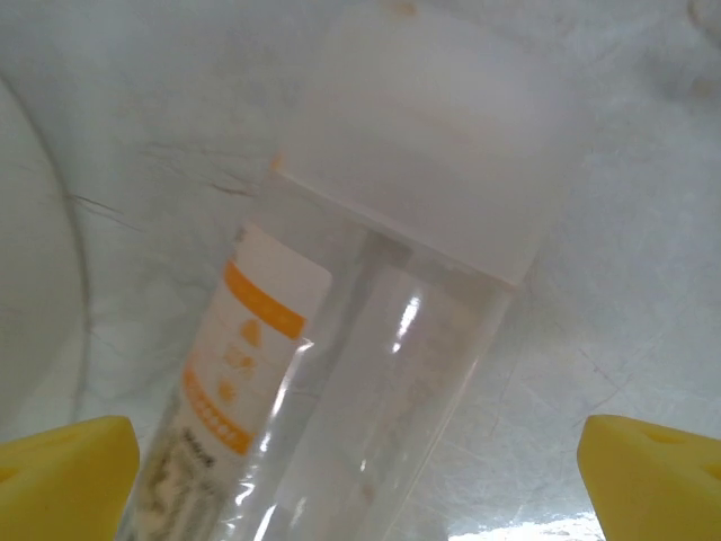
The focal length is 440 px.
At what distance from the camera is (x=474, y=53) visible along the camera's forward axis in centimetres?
11.8

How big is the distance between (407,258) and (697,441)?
7.5cm

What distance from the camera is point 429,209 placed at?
12.4cm

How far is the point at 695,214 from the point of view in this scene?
11.6 cm

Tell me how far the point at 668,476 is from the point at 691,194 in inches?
3.19

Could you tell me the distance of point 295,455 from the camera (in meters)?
0.14

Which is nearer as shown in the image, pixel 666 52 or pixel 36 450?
pixel 36 450

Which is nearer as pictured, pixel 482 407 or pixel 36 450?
pixel 36 450

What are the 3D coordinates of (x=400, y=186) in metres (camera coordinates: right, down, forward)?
(0.013, -0.024, 0.124)

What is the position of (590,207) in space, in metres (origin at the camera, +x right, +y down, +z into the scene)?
(0.064, -0.017, 0.119)

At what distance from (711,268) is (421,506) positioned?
0.346ft

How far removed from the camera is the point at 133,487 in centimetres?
9.1

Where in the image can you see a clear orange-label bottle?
(339, 373)

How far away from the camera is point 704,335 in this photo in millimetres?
119

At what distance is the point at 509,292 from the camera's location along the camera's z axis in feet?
0.41

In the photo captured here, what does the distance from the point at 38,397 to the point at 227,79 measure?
104mm

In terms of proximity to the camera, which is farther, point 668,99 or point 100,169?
point 100,169

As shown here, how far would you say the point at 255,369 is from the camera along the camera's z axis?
0.08 m
